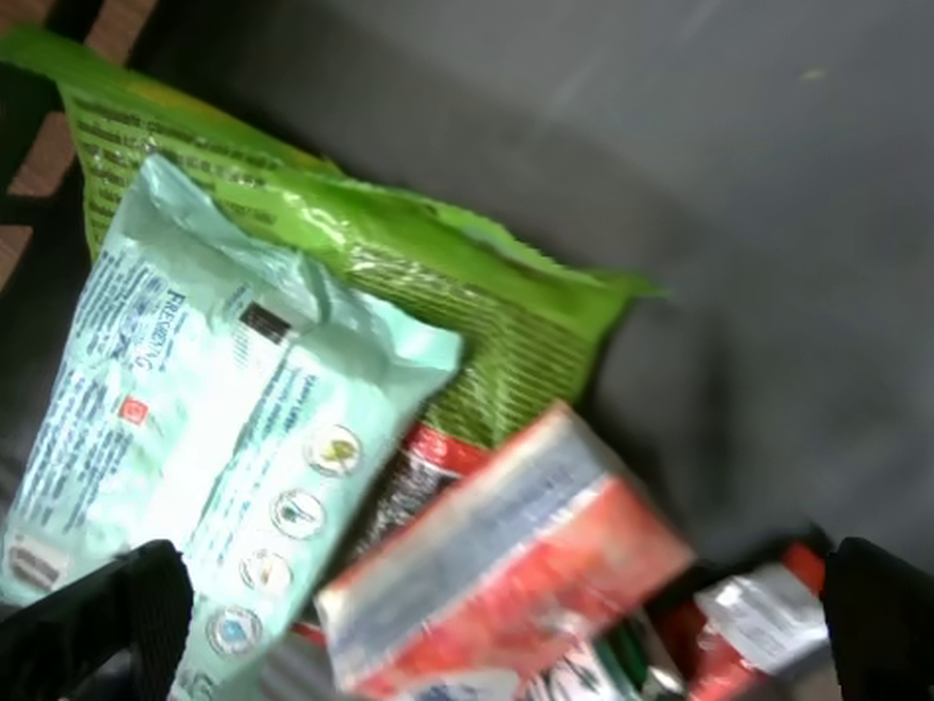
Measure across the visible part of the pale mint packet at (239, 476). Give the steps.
Physical span ≈ 7.5 cm
Edge pixels: (60, 369), (339, 537)
Apparent span = √((339 − 60)² + (537 − 369)²) = 326 px
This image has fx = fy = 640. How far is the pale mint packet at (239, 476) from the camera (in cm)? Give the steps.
Distance = focal length × physical span ÷ apparent span = 640 × 7.5 ÷ 326 = 14.7 cm
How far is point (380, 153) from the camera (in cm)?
16.5
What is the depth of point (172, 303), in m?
0.14
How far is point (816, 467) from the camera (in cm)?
16.3
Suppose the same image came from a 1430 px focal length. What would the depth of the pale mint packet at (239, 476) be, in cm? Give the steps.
Distance = focal length × physical span ÷ apparent span = 1430 × 7.5 ÷ 326 = 32.9 cm
